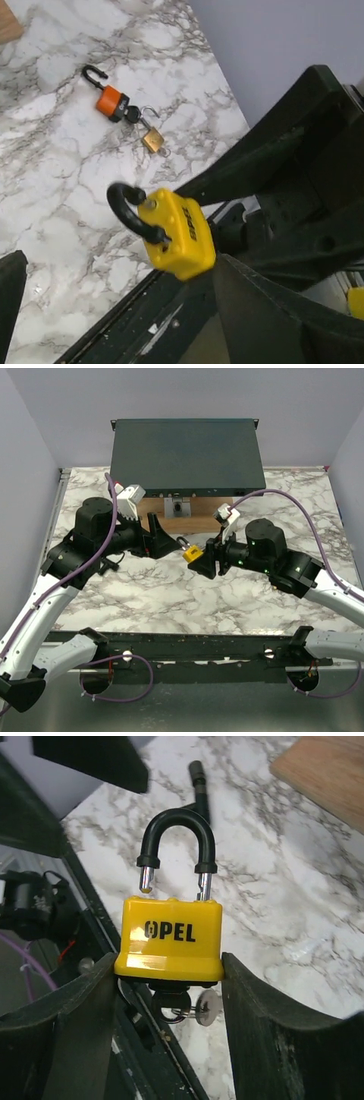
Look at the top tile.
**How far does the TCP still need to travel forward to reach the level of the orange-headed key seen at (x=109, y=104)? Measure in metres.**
0.392 metres

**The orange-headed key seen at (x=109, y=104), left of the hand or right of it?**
left

